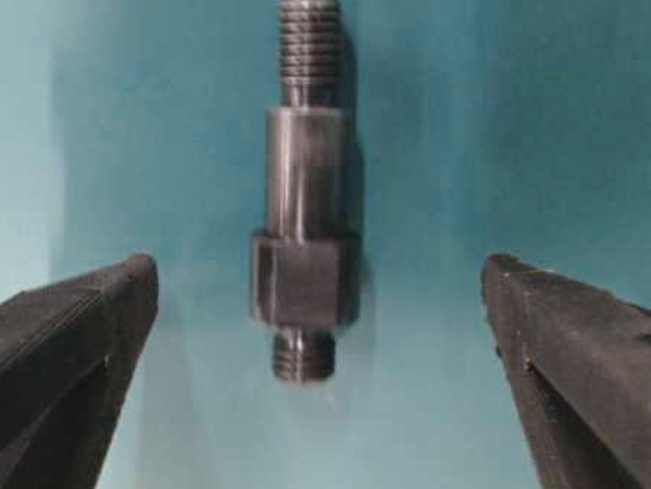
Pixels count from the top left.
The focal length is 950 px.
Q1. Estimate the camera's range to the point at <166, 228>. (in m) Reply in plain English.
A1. The depth is 0.171 m.

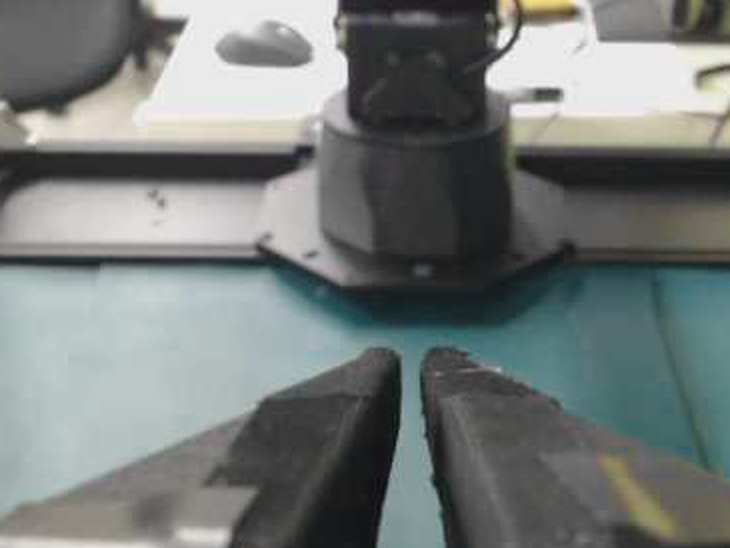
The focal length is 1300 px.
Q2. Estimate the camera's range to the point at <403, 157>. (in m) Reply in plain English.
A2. The depth is 0.747 m.

